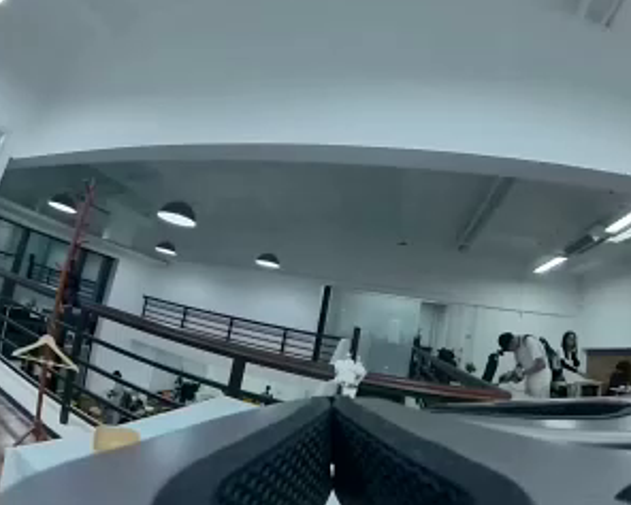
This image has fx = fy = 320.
How far back from the lens is the spot at (75, 3)? In cm, please. Roughly is fine. Say it as you would aloud.
Two hundred twenty-eight centimetres
How far back from the lens is the spot at (90, 82)? In cm, please. Roughly is fine. Say it as you would aloud.
Two hundred sixty-two centimetres
How far back from the lens is the spot at (148, 37)? In cm, please. Roughly is fine. Say it as you would aloud.
Two hundred fifty-one centimetres
